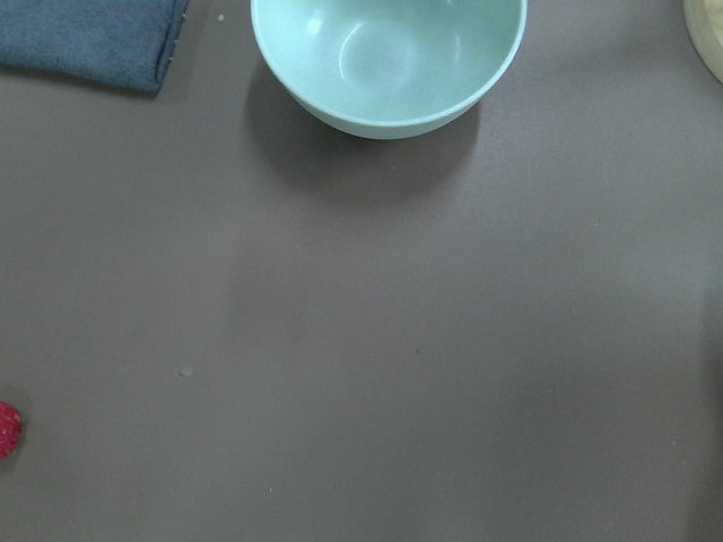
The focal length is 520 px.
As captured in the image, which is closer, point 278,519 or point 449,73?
point 278,519

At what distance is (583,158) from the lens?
0.299 meters

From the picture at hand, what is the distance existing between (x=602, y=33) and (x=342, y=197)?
0.609 ft

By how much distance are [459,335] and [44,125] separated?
0.891 ft

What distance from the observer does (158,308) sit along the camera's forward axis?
0.950 ft

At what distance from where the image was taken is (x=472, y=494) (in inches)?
10.64

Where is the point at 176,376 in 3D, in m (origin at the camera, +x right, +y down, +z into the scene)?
(-0.101, 0.058, 0.283)

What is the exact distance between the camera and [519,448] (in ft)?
0.898

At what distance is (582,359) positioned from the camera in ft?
0.921

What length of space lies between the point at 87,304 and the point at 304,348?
0.124m

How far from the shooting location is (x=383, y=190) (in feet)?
0.979

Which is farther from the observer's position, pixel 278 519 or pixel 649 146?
pixel 649 146

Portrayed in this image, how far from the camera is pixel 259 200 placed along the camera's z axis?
0.981ft

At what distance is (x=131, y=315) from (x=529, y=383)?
0.721 feet

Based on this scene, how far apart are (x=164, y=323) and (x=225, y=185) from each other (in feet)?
0.278

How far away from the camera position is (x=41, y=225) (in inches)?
11.77

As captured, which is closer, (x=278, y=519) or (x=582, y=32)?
(x=278, y=519)

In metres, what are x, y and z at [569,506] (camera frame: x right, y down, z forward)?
(0.106, 0.122, 0.268)

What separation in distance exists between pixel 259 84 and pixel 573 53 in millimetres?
188

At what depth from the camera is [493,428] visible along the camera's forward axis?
0.904ft

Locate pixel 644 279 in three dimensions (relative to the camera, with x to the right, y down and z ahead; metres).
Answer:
(0.155, 0.006, 0.287)
